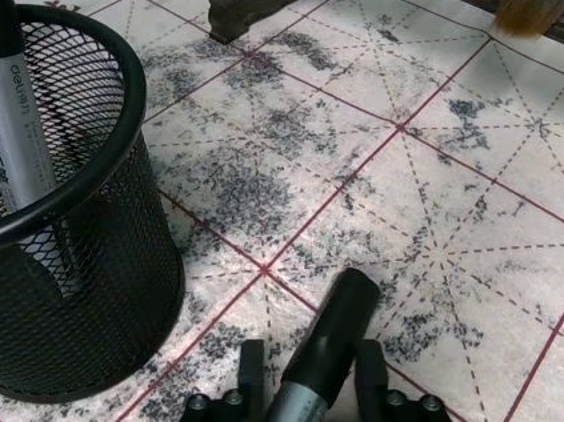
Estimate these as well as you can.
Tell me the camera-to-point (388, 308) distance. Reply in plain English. Close to 0.197 metres.
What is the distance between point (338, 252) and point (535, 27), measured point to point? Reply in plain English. ~0.117 metres
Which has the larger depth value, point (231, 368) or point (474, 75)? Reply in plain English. Point (474, 75) sits farther back.
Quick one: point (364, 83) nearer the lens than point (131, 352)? Nope
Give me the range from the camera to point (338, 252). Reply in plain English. Close to 0.210 metres.
